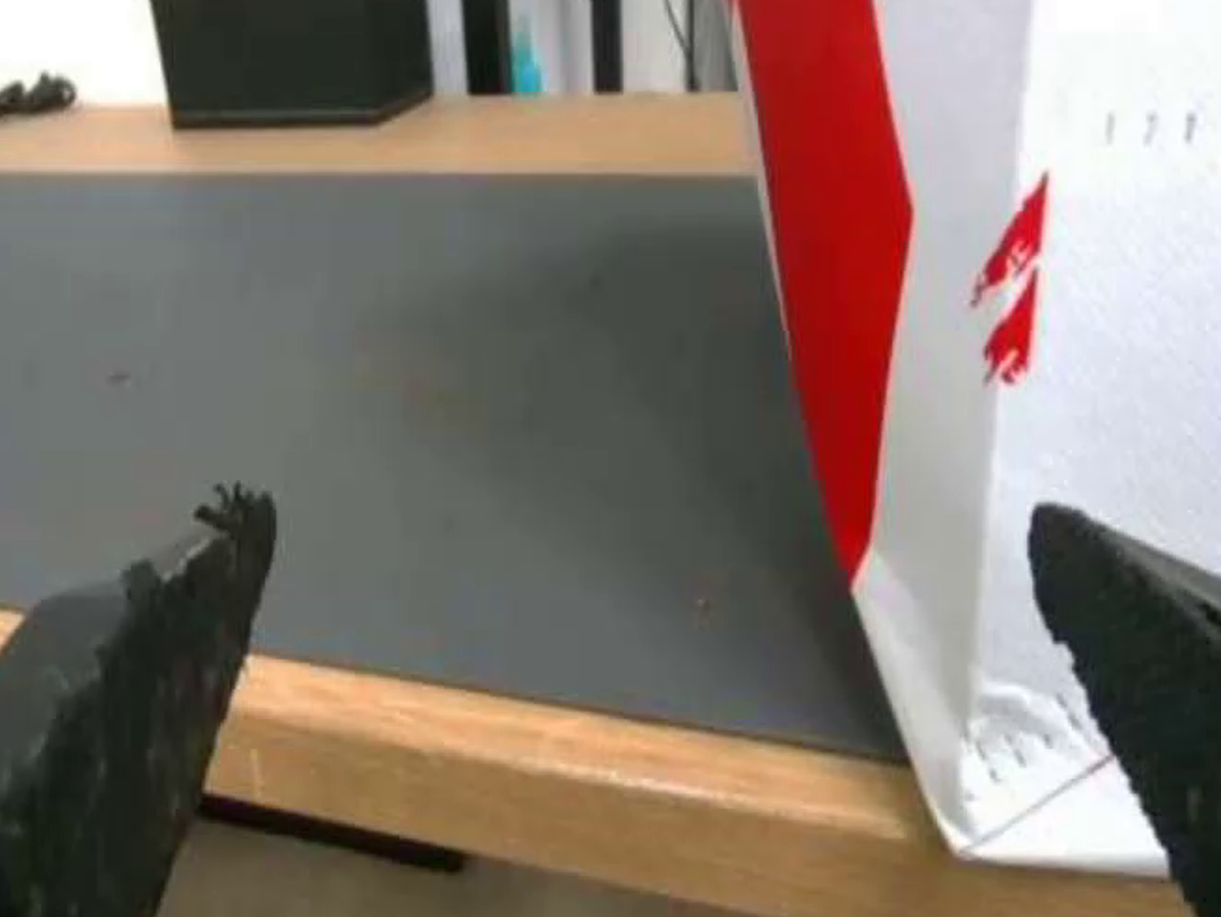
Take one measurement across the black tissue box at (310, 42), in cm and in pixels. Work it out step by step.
Actual size ≈ 22.9 cm
Opposite edges: (161, 56), (427, 32)
Size in the image = sqrt((427 - 161)^2 + (56 - 32)^2) = 267 px
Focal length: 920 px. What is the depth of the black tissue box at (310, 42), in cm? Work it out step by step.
Distance = focal length * actual size / size in the image = 920 * 22.9 / 267 = 78.9 cm
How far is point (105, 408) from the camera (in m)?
0.372
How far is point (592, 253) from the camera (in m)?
0.471
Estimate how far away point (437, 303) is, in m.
0.430
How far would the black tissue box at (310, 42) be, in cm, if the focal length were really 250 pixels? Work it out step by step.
Distance = focal length * actual size / size in the image = 250 * 22.9 / 267 = 21.4 cm
